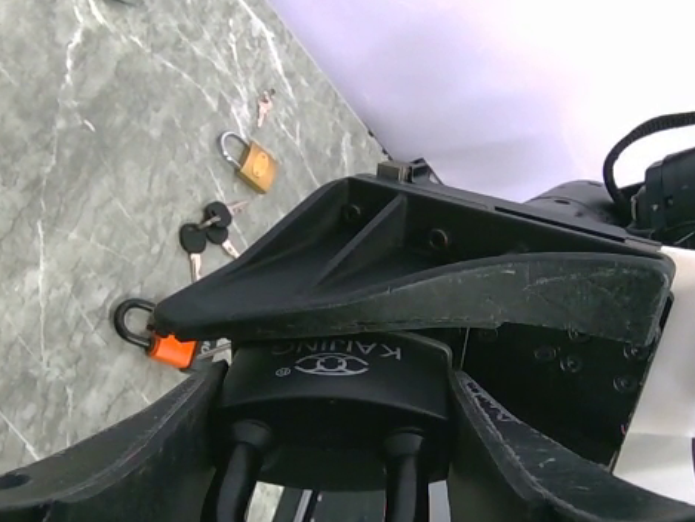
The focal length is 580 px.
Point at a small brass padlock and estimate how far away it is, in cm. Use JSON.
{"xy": [254, 166], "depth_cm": 50.3}
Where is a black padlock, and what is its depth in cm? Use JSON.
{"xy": [346, 413], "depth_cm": 12.0}
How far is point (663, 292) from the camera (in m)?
0.135
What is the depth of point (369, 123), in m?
0.705
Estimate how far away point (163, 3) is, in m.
0.472
